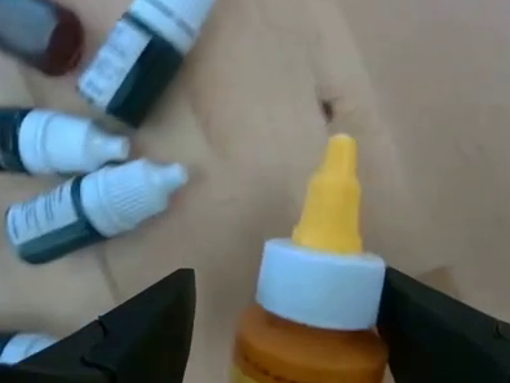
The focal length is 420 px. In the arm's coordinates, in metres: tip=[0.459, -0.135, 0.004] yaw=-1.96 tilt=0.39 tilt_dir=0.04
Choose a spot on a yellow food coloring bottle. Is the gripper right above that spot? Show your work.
Yellow food coloring bottle: pixel (313, 318)
Where the gripper would land: (286, 289)
Error right in the picture ≈ 0.007 m
Error up in the picture ≈ -0.001 m
Picture right, in the arm's axes = (cos(yaw), sin(yaw)) = (cos(-1.96), sin(-1.96)) = (-0.379, -0.925)
Picture up, in the arm's axes = (-sin(yaw), cos(yaw)) = (0.925, -0.379)
Move = error right × picture right + error up × picture up = 0.007 × (-0.379, -0.925) + (-0.001) × (0.925, -0.379) = (-0.004, -0.006) m
New position = tip + move = (0.459, -0.135) + (-0.004, -0.006) = (0.455, -0.141) m
Length of the move = √((-0.004)² + (-0.006)²) = 0.007 m
Lined up (within 0.02 m)? 0.007 < 0.02, so yes
